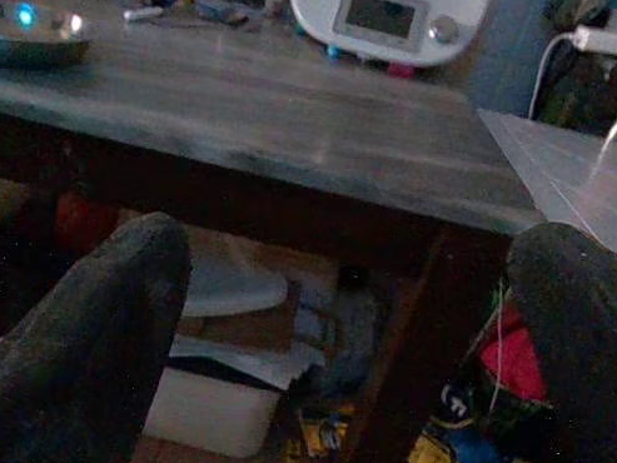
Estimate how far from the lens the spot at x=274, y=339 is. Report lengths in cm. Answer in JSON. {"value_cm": 83.7}
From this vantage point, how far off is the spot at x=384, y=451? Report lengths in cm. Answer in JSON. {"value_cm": 52.6}
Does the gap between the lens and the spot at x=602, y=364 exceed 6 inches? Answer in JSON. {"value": false}
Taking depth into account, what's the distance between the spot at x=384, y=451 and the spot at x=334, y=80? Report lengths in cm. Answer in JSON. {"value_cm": 41.8}
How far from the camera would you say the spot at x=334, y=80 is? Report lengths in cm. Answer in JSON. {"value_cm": 60.6}
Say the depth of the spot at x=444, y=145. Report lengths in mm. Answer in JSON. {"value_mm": 476}
